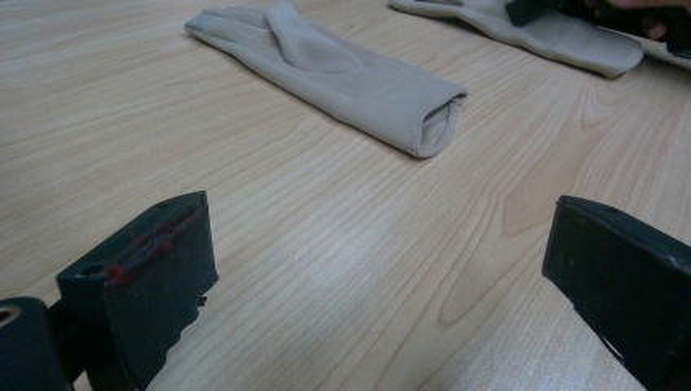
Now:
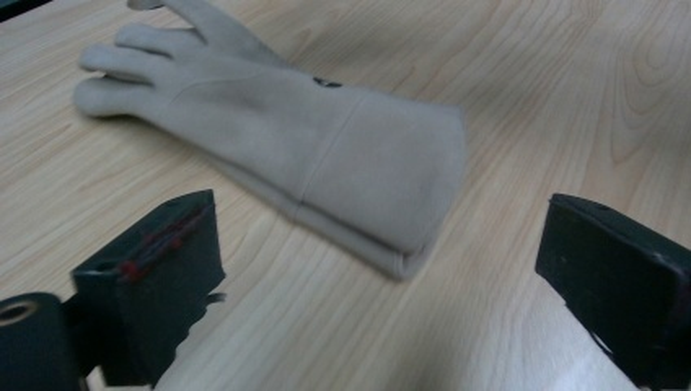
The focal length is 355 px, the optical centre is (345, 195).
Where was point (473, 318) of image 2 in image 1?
[468, 191]
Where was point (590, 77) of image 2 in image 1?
[570, 81]
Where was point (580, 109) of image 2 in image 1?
[560, 97]
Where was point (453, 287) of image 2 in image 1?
[455, 174]
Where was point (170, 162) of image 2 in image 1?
[239, 80]
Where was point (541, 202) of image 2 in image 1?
[525, 140]
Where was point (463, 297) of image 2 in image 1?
[462, 180]
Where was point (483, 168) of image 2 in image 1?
[483, 117]
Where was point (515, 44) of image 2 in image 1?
[515, 55]
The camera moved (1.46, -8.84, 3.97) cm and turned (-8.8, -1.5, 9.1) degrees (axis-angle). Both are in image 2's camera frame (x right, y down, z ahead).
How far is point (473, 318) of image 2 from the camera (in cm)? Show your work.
Same point in image 1: (468, 191)
Lens distortion: small
Corrected for the turn = (468, 191) rotated by (8.8, 1.5, -9.1) degrees = (474, 115)
Parallax in y = 115 - 318 = -203 px
Pixels from centre = 115 - 195 = -80 px
Depth = (focal length · move down - pixels from centre · move ahead) / parallax = (355 · (-8.84) - (-80) · 3.97) / (-203) = (-3138.2 - (-317.6)) / (-203) = -2820.6 / (-203) = 13.9 cm
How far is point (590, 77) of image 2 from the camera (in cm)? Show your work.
Same point in image 1: (570, 81)
Lens distortion: small
Corrected for the turn = (570, 81) rotated by (8.8, 1.5, -9.1) degrees = (573, -25)
Parallax in y = -25 - 77 = -102 px
Pixels from centre = -25 - 195 = -220 px
Depth = (focal length · move down - pixels from centre · move ahead) / parallax = (355 · (-8.84) - (-220) · 3.97) / (-102) = (-3138.2 - (-873.4)) / (-102) = -2264.8 / (-102) = 22.2 cm
